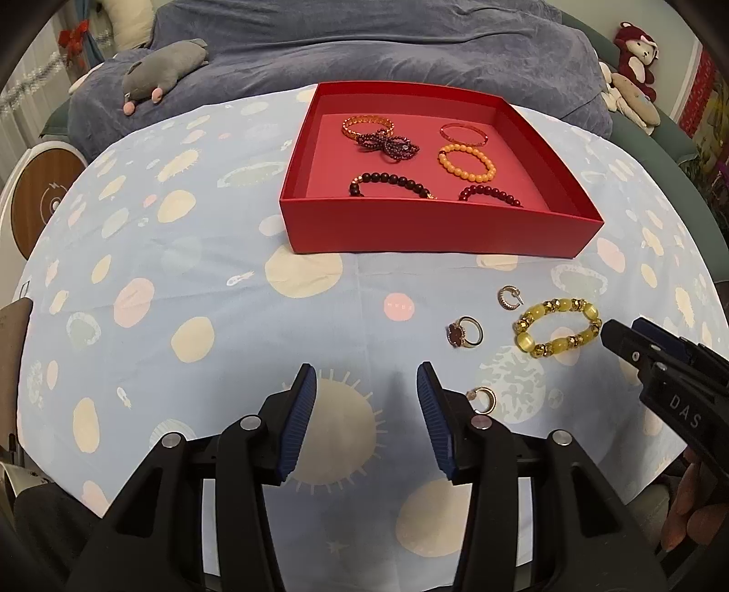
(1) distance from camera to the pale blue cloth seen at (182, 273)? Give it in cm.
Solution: 18.4 cm.
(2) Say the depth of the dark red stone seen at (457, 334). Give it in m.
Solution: 0.160 m.
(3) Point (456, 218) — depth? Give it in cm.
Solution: 16.3 cm.
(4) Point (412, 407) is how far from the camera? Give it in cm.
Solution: 14.4 cm.
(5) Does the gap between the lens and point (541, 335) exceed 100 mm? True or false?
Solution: True.
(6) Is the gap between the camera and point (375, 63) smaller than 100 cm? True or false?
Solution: True.
